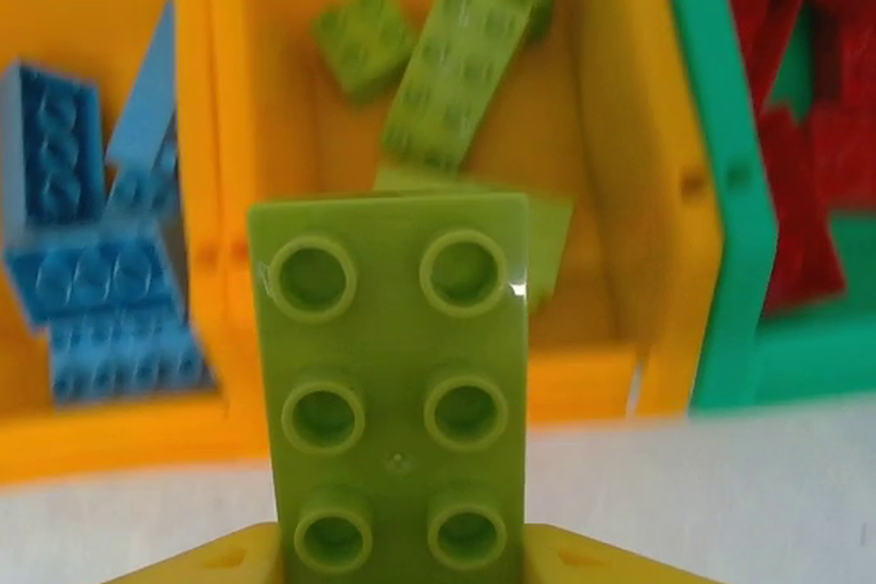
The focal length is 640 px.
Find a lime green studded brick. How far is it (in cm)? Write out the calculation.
Location: (391, 301)
Edge pixels: (270, 438), (524, 431)
Span in pixels = sqrt((524 - 270)^2 + (438 - 431)^2) = 254 px
Physical span: about 3.2 cm
Distance from the camera = focal length * physical span / span in pixels = 640 * 3.2 / 254 = 8.1 cm
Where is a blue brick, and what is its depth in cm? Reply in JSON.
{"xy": [90, 269], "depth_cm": 21.2}
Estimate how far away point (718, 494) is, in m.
0.214
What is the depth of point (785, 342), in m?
0.173
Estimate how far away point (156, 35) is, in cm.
22.7
